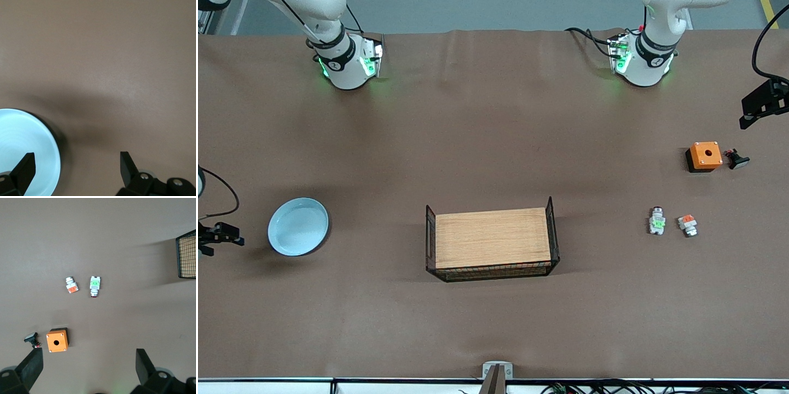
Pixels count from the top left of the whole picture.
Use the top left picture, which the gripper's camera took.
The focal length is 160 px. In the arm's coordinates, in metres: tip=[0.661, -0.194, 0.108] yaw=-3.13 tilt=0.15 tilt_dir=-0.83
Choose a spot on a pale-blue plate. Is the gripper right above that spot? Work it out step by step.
Pale-blue plate: at (0, 150)
Where the gripper would land: (87, 132)
Error right in the picture: about -0.163 m
Error up in the picture: about -0.036 m
Picture right, in the arm's axes = (cos(yaw), sin(yaw)) = (cos(-3.13), sin(-3.13)) = (-1.000, -0.012)
Picture up, in the arm's axes = (-sin(yaw), cos(yaw)) = (0.012, -1.000)
Move = error right * picture right + error up * picture up = -0.163 * (-1.000, -0.012) + (-0.036) * (0.012, -1.000) = (0.163, 0.038) m
New position = tip + move = (0.661, -0.194) + (0.163, 0.038) = (0.824, -0.156) m
Distance to move = sqrt(0.163^2 + 0.038^2) = 0.167 m
Lined up (within 0.02 m)? 0.167 >= 0.02, so no
